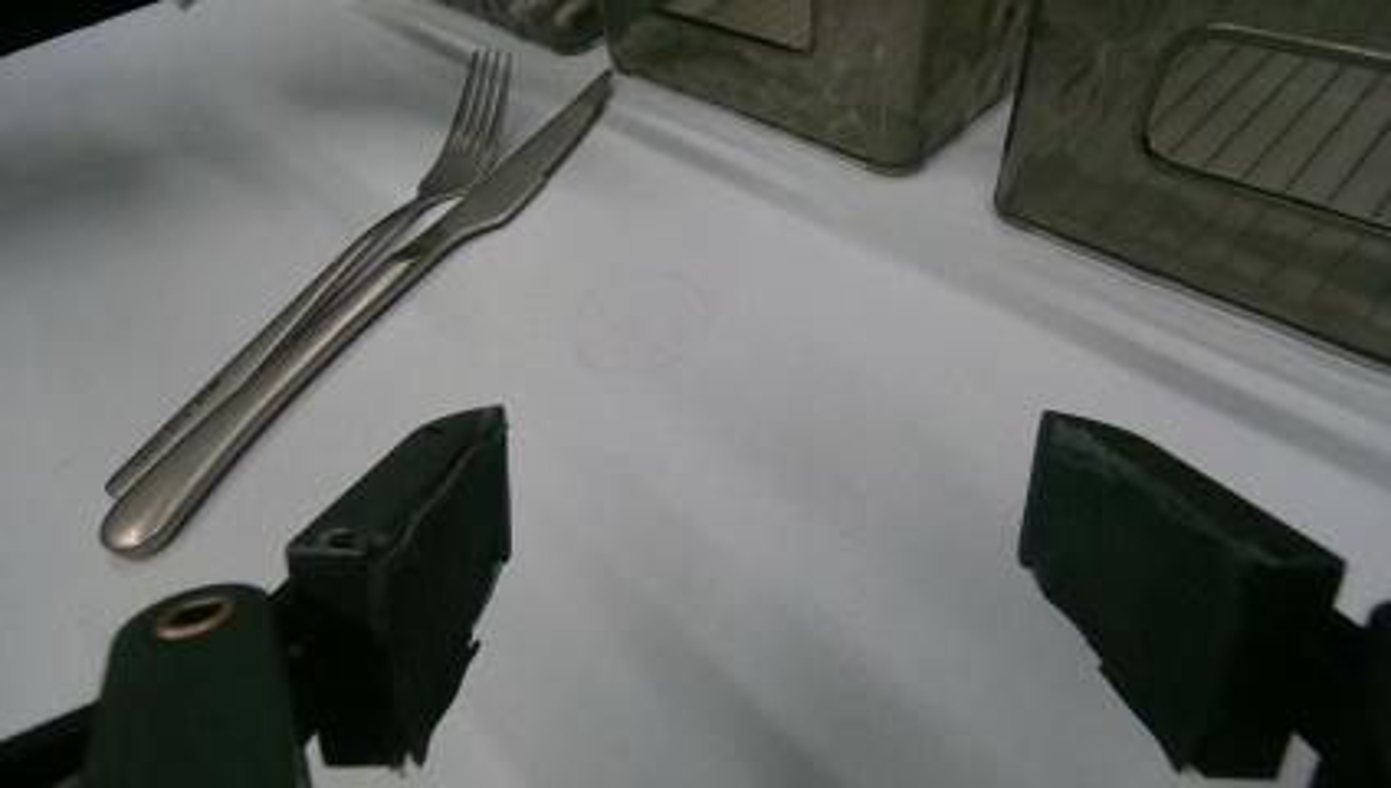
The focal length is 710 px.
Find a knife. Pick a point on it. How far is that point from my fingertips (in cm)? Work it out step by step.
Where the fingertips would meet: pixel (750, 448), depth ~ 11.2 cm
Knife: pixel (145, 517), depth ~ 17.5 cm
Forward = object depth - fingertip depth = 17.5 - 11.2 = 6.3 cm
Right of the fingertips ~ -14.5 cm
Down from the fingertips ~ 2.2 cm
Distance = sqrt(forward**2 + right**2 + down**2) = sqrt(6.3**2 + (-14.5)**2 + 2.2**2) = 16.0 cm
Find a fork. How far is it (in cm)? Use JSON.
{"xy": [460, 165], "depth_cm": 25.9}
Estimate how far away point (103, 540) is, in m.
0.174
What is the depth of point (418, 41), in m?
0.347
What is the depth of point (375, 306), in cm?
21.6
